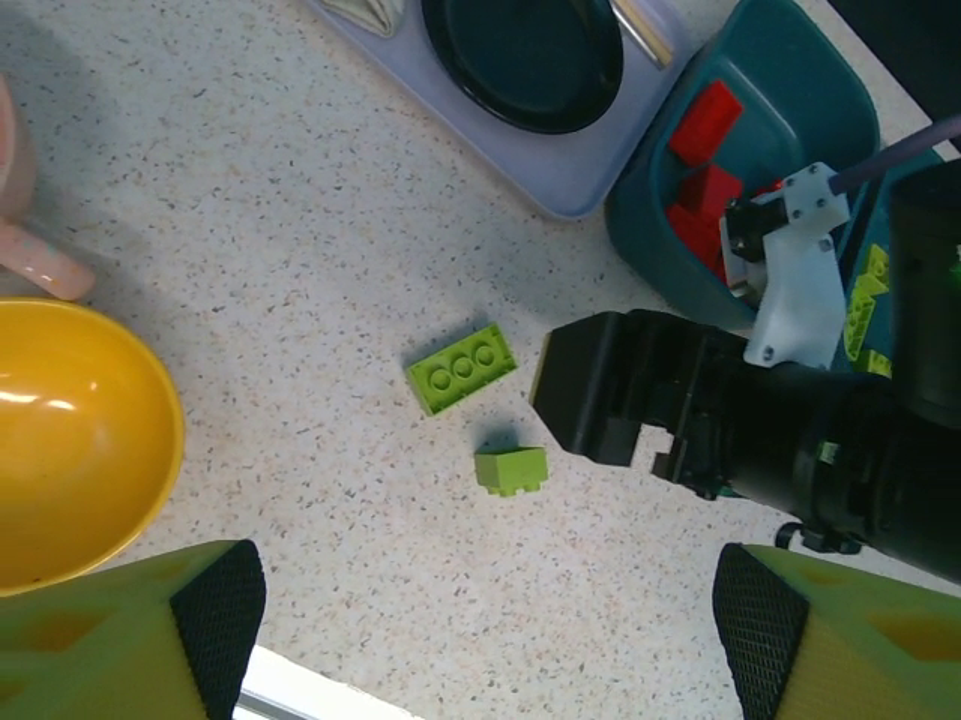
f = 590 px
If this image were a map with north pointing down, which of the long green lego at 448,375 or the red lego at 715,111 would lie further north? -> The long green lego
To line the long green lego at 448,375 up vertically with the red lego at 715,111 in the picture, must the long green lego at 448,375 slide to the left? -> No
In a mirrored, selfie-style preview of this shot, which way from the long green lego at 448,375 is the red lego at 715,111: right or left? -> Left
